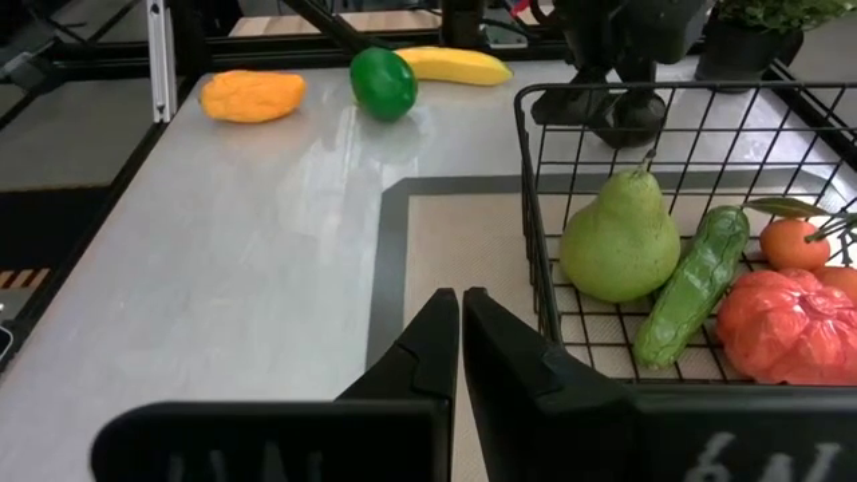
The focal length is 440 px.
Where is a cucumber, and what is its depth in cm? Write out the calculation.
Pixel: (703, 275)
Edges: (673, 276), (717, 301)
Span in pixels = sqrt((717 - 673)^2 + (301 - 276)^2) = 51 px
Real span ≈ 3.2 cm
Depth = focal length * real span / span in pixels = 440 * 3.2 / 51 = 27.6 cm
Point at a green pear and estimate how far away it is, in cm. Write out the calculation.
Pixel: (620, 248)
Edges: (601, 191), (635, 298)
Span in pixels = sqrt((635 - 601)^2 + (298 - 191)^2) = 112 px
Real span ≈ 7.9 cm
Depth = focal length * real span / span in pixels = 440 * 7.9 / 112 = 31.0 cm
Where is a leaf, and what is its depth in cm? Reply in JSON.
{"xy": [781, 206], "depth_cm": 32.8}
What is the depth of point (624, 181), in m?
0.284
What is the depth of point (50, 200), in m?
1.670
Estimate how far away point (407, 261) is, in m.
0.362
